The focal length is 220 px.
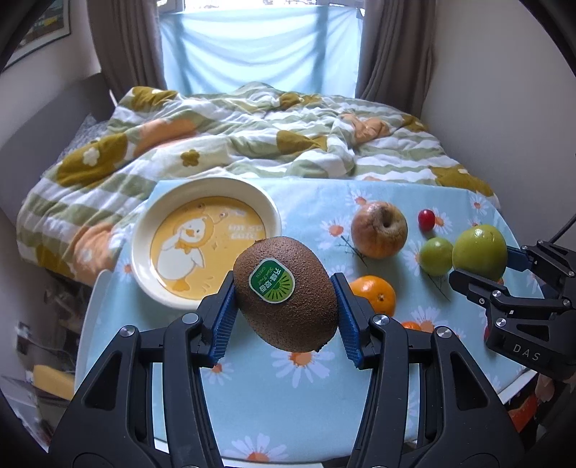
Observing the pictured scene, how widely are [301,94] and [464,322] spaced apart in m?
1.283

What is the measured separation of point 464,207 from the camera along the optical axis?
33.9 cm

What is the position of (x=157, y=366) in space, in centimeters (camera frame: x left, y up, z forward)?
(14.1, -15.9, 17.1)

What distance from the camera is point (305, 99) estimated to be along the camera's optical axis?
1.055 m

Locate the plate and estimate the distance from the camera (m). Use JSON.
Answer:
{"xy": [173, 295], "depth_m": 0.217}

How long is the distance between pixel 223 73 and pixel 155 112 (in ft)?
2.252

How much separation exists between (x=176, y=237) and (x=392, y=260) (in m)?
0.296

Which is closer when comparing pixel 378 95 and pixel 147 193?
pixel 147 193

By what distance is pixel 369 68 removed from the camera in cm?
107.7

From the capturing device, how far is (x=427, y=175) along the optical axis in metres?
0.598

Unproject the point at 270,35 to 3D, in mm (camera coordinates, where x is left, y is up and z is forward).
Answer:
(99, 1158, 1035)

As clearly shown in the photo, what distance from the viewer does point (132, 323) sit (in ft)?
0.661

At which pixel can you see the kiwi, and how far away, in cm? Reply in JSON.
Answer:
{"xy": [286, 293], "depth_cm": 9.2}

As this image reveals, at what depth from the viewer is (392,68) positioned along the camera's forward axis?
1.029 meters

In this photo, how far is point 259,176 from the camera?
0.616m

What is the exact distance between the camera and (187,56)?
107.2cm

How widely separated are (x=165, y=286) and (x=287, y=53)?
4.815ft

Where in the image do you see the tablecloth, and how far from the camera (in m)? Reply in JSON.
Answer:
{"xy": [313, 396], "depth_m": 0.167}

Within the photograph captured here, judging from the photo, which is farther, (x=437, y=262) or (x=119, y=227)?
(x=119, y=227)

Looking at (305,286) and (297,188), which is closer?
(305,286)
